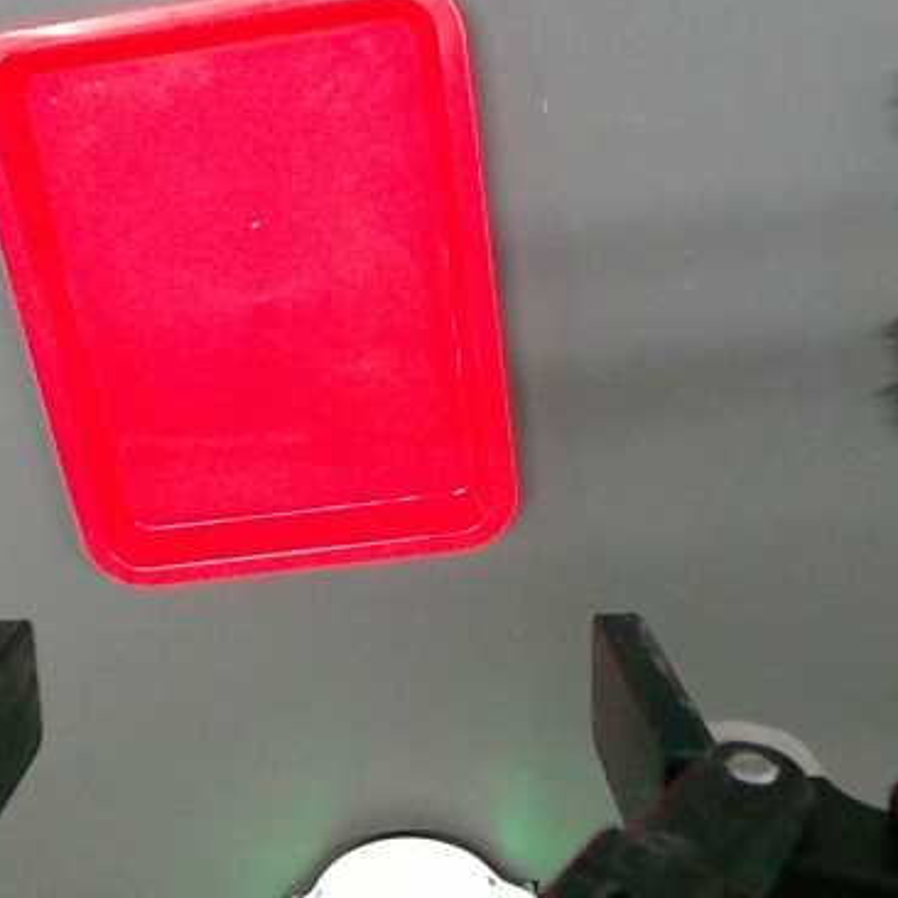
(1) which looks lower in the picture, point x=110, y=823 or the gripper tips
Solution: point x=110, y=823
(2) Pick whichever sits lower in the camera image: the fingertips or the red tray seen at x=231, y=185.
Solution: the fingertips
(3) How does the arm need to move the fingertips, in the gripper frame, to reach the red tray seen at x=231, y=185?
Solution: 7.2 cm to the left, 10.5 cm up, 37.8 cm forward
